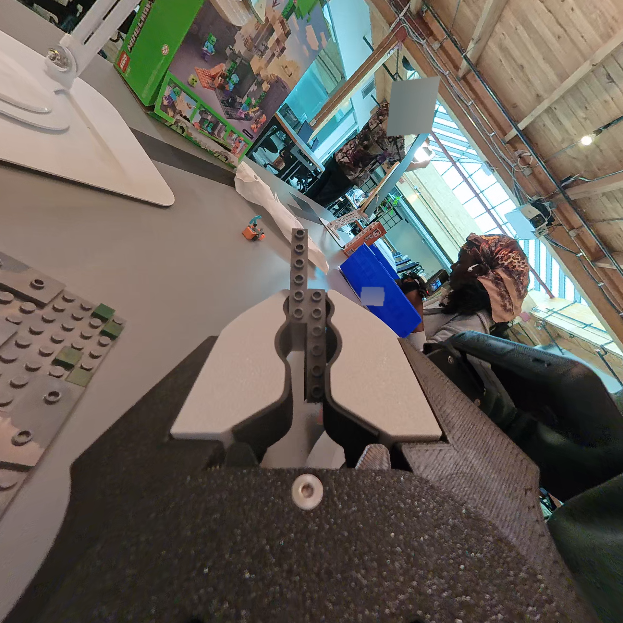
<question>how far away is the point at (347, 20) from the camera in this shot
Report lengths in millimeters.</question>
<answer>4739 millimetres.</answer>
<question>camera to the point at (460, 430) distance pls
Report lengths in millimeters.</question>
<answer>65 millimetres.</answer>
<question>Which is farther from the spot the photo was taken from, the point at (589, 508) or the point at (596, 283)?</question>
<answer>The point at (596, 283).</answer>
<question>For this image, determine the depth of the point at (502, 137). Report lengths in millimeters.</question>
<answer>4123 millimetres.</answer>
<question>Which is nearest the camera out of the point at (534, 409) and the point at (203, 258)?</question>
<answer>The point at (534, 409).</answer>
<question>How far is the point at (534, 409) located from the point at (596, 283)? Report lengths in millimeters.</question>
<answer>6210 millimetres.</answer>
